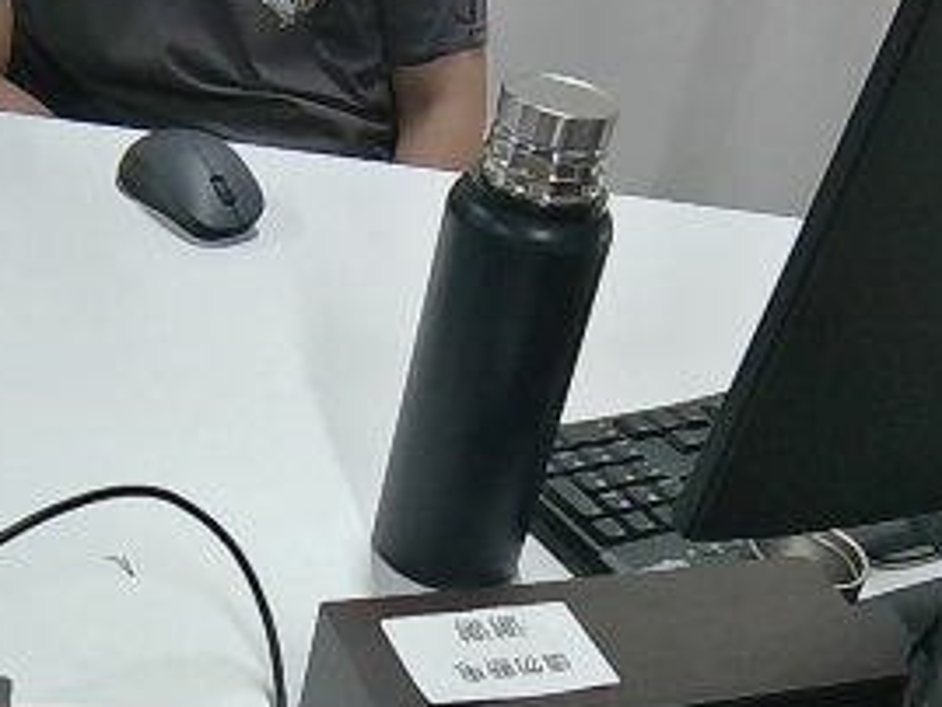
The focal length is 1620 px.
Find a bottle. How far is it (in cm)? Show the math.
Location: (527, 232)
Edge pixels: (420, 312), (576, 351)
Size in the image = sqrt((576 - 420)^2 + (351 - 312)^2) = 161 px
Physical size ≈ 6.8 cm
Depth = focal length * physical size / size in the image = 1620 * 6.8 / 161 = 68.4 cm
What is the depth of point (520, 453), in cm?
70.1
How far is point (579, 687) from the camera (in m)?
0.596
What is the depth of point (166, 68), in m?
1.272
